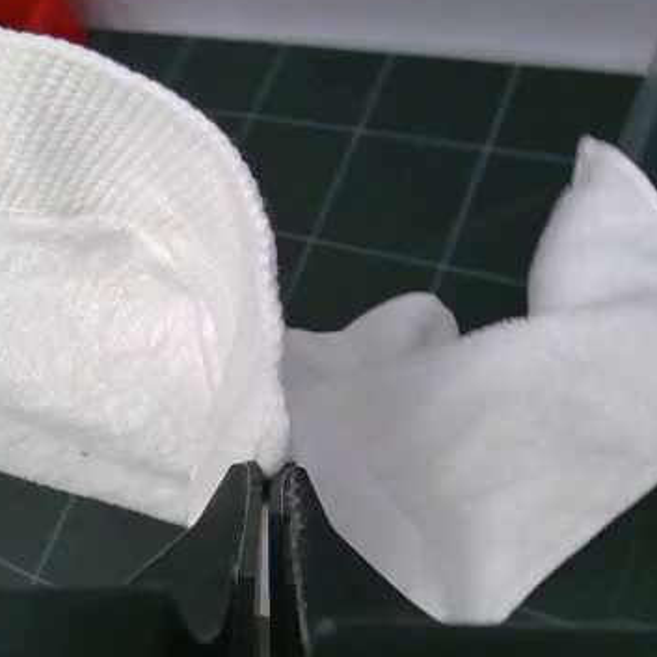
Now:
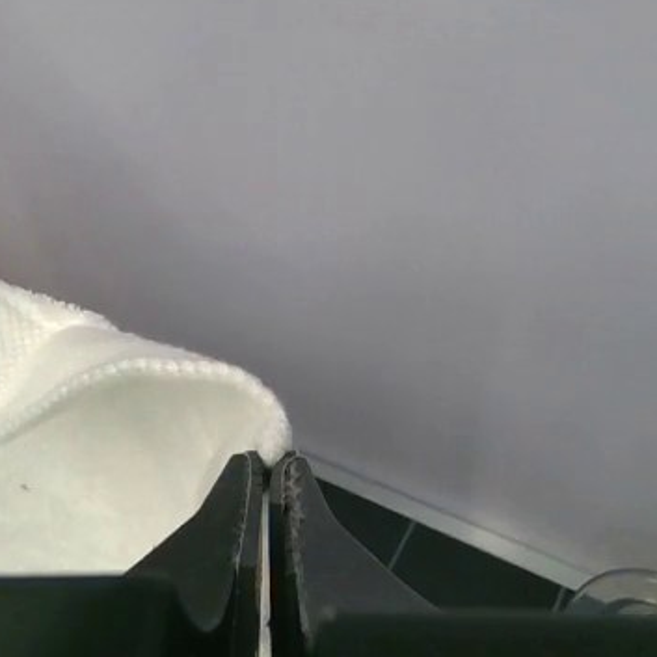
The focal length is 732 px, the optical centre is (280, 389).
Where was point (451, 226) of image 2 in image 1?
out of view
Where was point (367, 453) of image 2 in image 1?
[470, 5]
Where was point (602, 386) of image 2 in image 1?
out of view
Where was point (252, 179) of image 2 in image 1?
out of view
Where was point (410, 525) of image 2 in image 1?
[516, 63]
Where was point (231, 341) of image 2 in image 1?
out of view
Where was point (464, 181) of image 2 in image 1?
out of view
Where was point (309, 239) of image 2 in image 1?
out of view
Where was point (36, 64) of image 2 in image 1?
out of view
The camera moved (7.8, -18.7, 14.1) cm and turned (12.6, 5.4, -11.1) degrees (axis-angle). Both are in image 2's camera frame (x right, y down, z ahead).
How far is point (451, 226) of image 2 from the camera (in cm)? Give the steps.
Match in image 1: out of view, so can't triangulate
Depth: about 30.8 cm
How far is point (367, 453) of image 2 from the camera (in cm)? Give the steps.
Match in image 1: (470, 5)
Lens distortion: small
With the camera's turn undone = (470, 5) rotated by (-12.6, -5.4, 11.1) degrees = (435, 229)
Parallax in y = 229 - 453 = -224 px
Pixels from centre = 229 - 389 = -160 px
Depth = (focal length * move down - pixels from centre * move ahead) / parallax = (732 * (-18.7) - (-160) * 14.1) / (-224) = (-13688.4 - (-2256)) / (-224) = -11432.4 / (-224) = 51.0 cm
